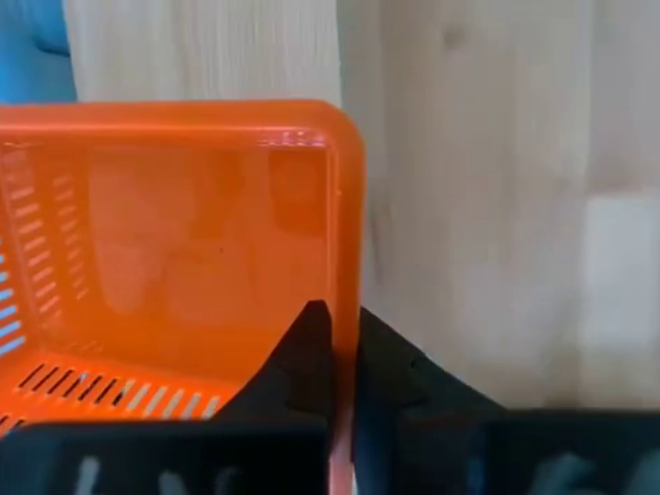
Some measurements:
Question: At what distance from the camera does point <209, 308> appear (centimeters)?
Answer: ~17.3 cm

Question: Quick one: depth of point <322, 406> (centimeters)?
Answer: ~6.0 cm

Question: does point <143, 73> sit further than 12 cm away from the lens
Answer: yes

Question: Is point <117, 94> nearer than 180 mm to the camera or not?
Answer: no

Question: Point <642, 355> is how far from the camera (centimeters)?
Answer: ~33.5 cm

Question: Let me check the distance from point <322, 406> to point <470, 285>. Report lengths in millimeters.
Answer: ~330 mm

